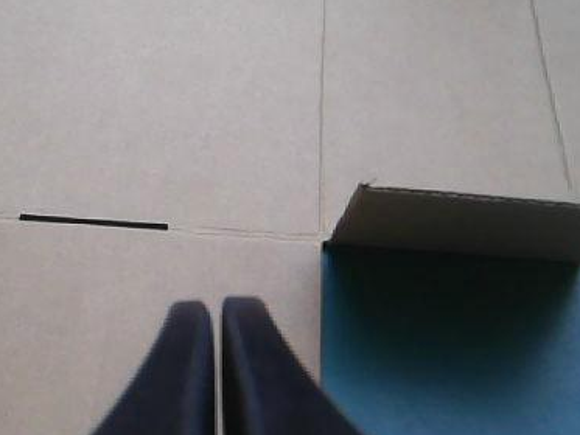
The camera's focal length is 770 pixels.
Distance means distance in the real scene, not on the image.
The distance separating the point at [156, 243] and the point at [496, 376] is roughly 13.1 cm.
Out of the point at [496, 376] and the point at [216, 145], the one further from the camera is the point at [216, 145].
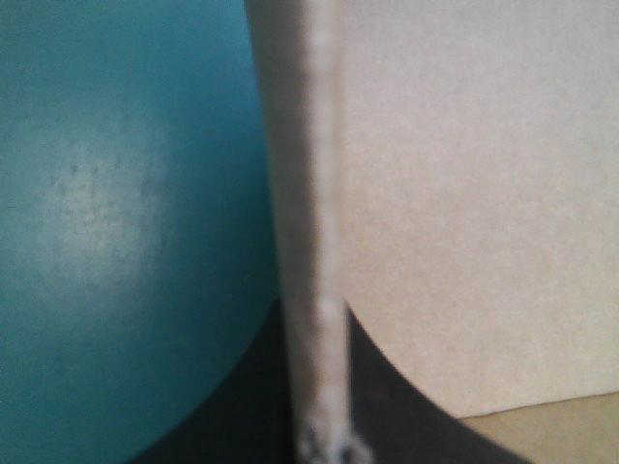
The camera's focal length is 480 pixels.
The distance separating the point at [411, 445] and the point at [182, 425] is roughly 3.2 cm.
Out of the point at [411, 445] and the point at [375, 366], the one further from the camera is the point at [375, 366].
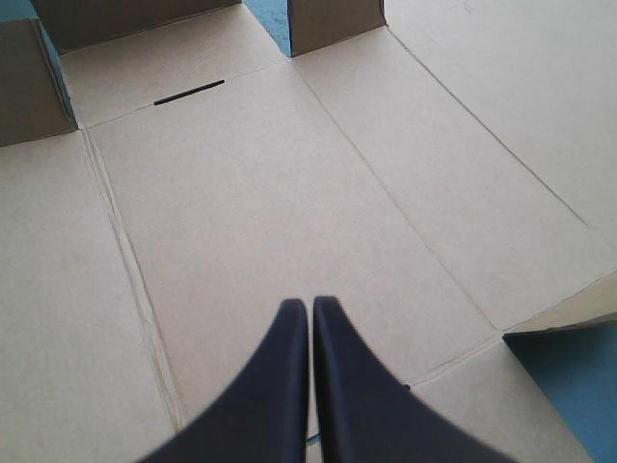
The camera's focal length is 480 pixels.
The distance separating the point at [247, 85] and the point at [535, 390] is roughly 30.3 cm.
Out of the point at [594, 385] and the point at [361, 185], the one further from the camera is the point at [361, 185].
